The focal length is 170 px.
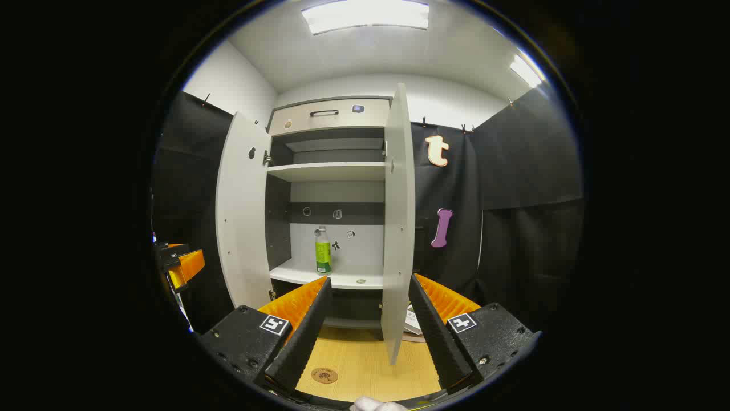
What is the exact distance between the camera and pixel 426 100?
101.5 centimetres

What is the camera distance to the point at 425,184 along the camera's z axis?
1066mm

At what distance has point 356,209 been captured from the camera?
818 millimetres

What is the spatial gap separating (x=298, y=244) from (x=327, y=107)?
74.6 cm

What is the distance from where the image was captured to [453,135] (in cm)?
103.1

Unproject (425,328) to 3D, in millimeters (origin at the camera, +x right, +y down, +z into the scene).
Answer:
(41, 84, 87)

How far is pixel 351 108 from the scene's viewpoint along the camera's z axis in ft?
1.700

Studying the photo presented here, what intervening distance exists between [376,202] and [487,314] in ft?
2.518

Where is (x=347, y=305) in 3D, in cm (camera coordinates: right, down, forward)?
(-8.3, 45.3, 70.7)

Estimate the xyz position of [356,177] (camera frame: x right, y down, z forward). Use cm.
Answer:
(-3.7, -20.1, 71.5)

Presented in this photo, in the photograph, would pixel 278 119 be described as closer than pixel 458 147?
Yes

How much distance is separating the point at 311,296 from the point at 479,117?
1811 millimetres

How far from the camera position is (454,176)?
1058 millimetres

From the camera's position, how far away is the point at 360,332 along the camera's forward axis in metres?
0.604

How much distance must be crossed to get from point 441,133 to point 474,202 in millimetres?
632

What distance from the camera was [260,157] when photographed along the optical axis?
0.511 meters

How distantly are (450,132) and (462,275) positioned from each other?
1.265 meters

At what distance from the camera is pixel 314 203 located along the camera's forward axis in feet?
2.697

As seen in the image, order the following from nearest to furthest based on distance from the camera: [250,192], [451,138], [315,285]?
[315,285]
[250,192]
[451,138]

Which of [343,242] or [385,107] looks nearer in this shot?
[385,107]

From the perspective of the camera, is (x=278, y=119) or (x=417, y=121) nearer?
(x=278, y=119)

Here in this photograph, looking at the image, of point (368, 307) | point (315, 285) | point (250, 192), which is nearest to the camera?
point (315, 285)

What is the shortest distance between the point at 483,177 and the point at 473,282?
3.099 feet
